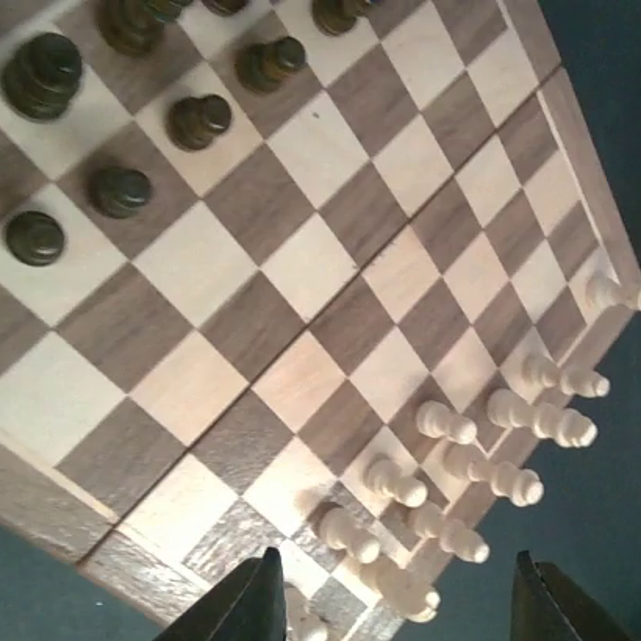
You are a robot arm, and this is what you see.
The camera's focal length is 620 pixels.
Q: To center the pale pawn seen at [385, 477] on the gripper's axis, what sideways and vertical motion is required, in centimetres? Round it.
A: left: 1 / down: 8
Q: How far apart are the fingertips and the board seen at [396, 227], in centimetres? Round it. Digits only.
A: 18
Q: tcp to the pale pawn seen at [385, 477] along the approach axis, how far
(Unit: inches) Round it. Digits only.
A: 6
